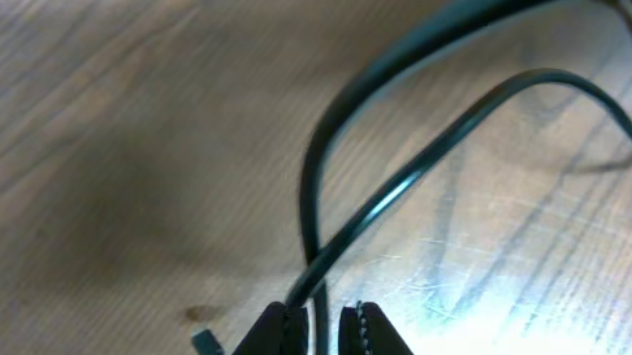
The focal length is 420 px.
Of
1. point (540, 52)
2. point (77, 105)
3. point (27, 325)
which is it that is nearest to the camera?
point (27, 325)

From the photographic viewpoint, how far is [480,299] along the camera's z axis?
0.786 feet

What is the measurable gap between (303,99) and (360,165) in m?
0.05

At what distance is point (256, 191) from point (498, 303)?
153 mm

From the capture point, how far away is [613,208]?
0.25 metres

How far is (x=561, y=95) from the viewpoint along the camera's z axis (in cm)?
26.7

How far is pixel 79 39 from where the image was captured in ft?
0.85

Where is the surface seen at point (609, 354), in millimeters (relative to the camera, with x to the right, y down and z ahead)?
(169, 102, 237)

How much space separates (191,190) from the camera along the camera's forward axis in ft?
0.80

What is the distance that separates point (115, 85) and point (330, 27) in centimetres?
13.6

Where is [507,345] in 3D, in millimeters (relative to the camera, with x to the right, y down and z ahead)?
(108, 95, 235)

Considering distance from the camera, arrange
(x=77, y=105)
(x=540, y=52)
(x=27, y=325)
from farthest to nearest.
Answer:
(x=540, y=52), (x=77, y=105), (x=27, y=325)

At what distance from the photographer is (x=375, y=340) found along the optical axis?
7.4 cm

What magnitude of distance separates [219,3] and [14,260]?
0.624 feet

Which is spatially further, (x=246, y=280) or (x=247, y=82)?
(x=247, y=82)

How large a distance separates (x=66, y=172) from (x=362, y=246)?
174 millimetres

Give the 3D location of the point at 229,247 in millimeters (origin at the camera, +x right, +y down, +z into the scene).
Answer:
(-48, 39, 239)

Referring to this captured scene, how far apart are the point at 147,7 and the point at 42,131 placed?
98mm

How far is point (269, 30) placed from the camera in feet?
0.87

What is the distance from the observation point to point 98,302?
230mm

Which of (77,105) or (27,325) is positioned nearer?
(27,325)

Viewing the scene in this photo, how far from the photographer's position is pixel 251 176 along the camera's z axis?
0.810 ft
